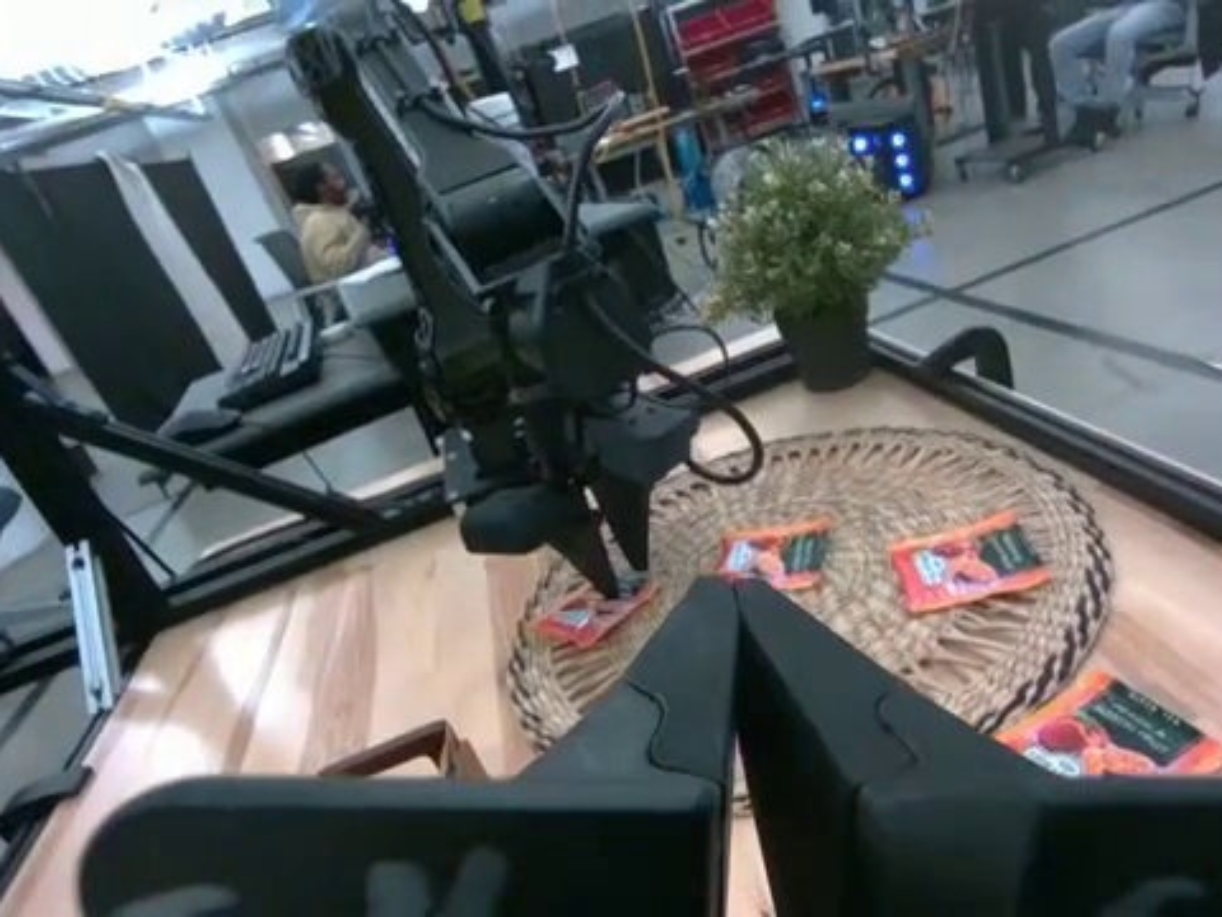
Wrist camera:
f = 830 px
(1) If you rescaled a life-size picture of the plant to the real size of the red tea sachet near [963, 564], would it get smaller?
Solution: yes
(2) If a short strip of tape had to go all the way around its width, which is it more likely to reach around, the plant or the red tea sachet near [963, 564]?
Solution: the red tea sachet
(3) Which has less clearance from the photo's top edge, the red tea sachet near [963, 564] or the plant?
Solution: the plant
